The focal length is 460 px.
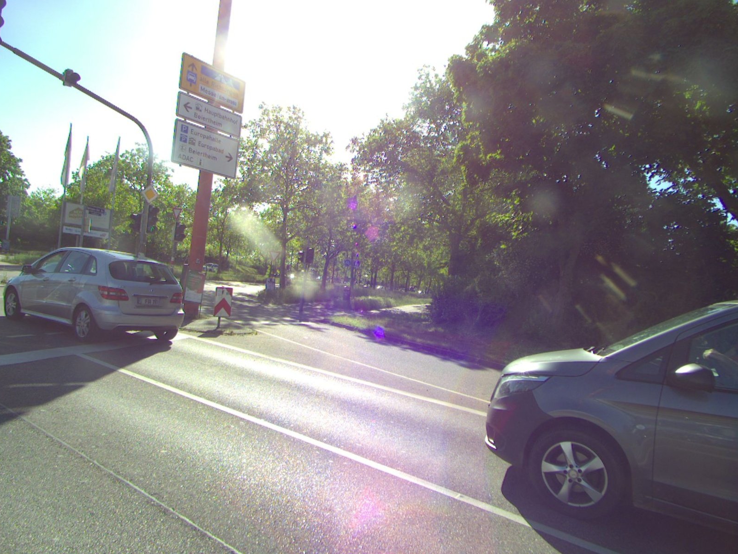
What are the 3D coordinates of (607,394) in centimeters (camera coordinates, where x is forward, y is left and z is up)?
(351, -182, -87)

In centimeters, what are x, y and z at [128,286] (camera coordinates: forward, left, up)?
(762, 408, -17)

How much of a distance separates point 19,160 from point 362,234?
5304cm

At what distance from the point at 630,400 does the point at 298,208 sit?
110 ft

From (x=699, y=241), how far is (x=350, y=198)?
24.1m

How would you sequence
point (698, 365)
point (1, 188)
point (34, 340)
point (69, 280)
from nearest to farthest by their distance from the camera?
point (698, 365), point (34, 340), point (69, 280), point (1, 188)

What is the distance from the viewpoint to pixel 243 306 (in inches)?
839

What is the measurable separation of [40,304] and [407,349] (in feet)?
28.9

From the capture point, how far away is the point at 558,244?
42.5 ft

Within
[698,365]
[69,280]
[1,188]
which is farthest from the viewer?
[1,188]

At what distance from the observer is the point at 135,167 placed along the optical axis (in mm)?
39906

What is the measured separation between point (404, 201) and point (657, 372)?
101 ft

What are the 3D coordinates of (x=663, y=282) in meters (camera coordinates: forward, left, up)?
(15.07, -9.59, -0.17)

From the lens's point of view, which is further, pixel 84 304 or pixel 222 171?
pixel 222 171

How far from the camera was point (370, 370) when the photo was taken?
29.4ft

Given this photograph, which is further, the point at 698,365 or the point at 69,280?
the point at 69,280

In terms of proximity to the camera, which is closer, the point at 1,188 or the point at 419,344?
the point at 419,344

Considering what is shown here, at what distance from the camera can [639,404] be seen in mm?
3417

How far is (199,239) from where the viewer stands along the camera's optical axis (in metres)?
75.7

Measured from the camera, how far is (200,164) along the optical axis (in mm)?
12932

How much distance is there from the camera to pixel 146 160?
128 feet

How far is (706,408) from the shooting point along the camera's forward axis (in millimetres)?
3209

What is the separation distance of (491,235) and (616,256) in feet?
14.3
